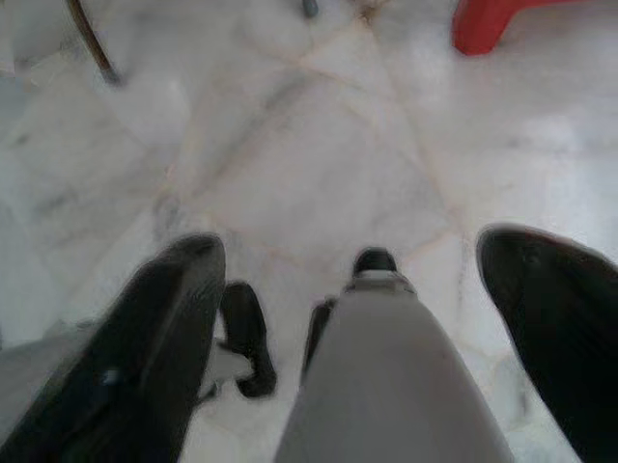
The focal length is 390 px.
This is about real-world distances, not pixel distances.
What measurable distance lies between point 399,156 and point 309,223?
17.7 centimetres

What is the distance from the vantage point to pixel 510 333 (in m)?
0.090

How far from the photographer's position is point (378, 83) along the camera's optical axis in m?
0.619

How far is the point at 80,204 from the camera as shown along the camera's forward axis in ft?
2.555

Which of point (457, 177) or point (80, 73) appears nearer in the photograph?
point (457, 177)

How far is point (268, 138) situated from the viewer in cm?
65.3

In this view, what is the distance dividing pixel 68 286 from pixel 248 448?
48.7 centimetres

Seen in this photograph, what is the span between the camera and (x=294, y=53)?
649mm

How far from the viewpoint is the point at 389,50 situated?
616mm

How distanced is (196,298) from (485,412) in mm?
88

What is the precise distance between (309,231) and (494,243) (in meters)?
0.543

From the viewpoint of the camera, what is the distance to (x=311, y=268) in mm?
633

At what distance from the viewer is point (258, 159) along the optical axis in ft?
2.150

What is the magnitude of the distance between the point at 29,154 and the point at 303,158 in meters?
0.636

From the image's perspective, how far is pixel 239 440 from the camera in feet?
2.194

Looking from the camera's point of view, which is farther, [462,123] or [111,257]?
[111,257]

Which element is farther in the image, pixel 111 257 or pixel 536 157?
pixel 111 257

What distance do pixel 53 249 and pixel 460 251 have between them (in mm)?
796

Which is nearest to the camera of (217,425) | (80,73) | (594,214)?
(594,214)

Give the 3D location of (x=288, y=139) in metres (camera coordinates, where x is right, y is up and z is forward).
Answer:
(-0.034, 0.152, 0.646)

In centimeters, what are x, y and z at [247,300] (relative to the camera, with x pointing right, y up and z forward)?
(-9.9, -11.3, 63.1)

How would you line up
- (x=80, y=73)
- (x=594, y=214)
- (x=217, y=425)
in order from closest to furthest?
(x=594, y=214)
(x=217, y=425)
(x=80, y=73)

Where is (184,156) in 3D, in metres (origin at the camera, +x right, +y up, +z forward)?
(-0.220, 0.132, 0.688)
